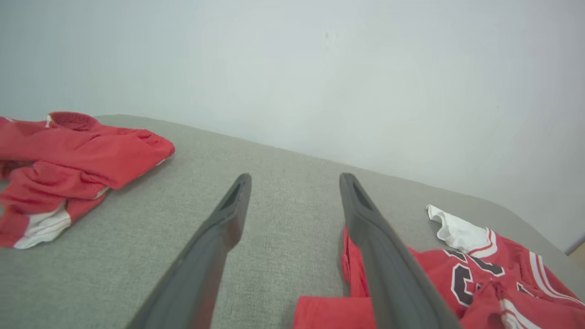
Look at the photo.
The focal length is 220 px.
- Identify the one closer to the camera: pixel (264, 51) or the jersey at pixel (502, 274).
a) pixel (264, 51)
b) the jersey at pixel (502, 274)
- b
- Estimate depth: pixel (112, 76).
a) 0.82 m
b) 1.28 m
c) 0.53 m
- c
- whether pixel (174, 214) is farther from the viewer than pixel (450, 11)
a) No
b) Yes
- a
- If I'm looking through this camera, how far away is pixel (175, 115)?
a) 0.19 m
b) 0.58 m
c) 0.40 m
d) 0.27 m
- b
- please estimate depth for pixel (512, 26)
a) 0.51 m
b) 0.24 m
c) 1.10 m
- a
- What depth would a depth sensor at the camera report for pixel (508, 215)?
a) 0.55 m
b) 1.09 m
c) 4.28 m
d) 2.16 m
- a
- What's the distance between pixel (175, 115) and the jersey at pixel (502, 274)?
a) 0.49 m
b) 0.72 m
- b
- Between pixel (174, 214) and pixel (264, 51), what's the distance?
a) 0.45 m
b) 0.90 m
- a
